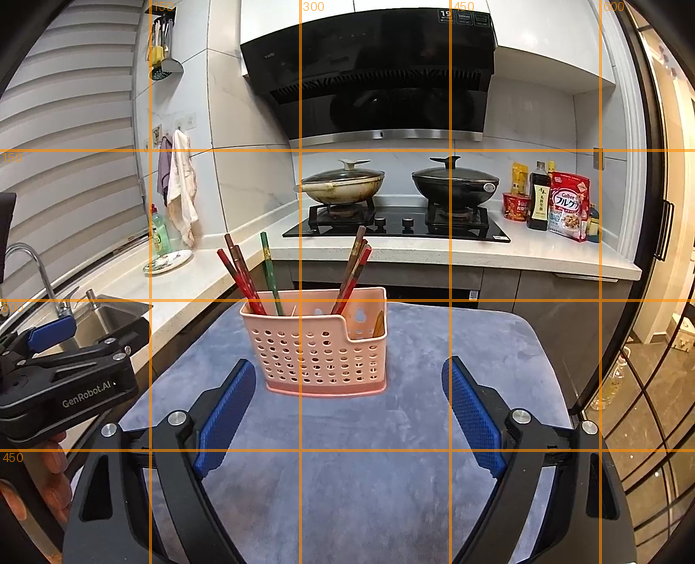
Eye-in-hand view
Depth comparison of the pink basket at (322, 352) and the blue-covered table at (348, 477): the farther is the pink basket.
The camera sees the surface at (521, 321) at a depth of 494 mm.
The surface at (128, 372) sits 87 mm from the camera.
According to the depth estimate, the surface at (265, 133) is 988 mm from the camera.
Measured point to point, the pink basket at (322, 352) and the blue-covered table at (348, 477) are 165 mm apart.
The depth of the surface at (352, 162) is 893 mm.
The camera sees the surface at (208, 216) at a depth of 843 mm.
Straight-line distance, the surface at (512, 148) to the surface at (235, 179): 1201 mm.
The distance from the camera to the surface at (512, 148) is 949 mm.
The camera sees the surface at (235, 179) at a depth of 862 mm.
